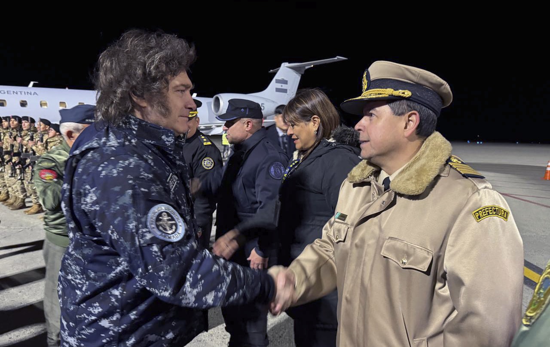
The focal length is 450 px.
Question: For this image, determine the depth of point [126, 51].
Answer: 3.9 feet

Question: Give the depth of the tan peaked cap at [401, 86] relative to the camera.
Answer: 4.0 feet

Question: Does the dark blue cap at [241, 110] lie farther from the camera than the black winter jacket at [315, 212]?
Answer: Yes

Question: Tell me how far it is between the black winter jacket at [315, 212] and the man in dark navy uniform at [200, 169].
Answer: 3.1 feet

